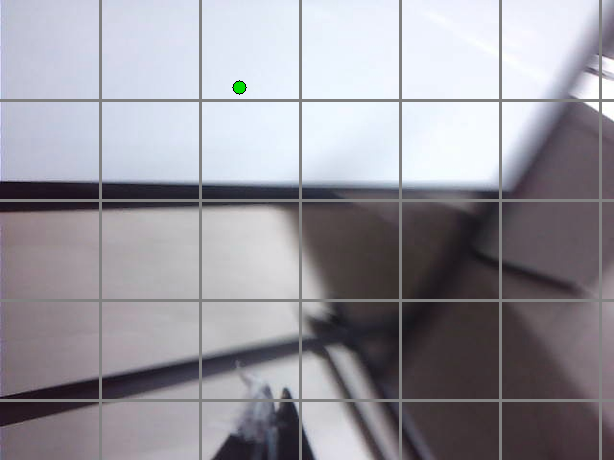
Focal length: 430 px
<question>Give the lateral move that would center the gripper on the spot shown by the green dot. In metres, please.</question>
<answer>0.066 m left</answer>
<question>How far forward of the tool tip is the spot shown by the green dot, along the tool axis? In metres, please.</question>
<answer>0.363 m</answer>
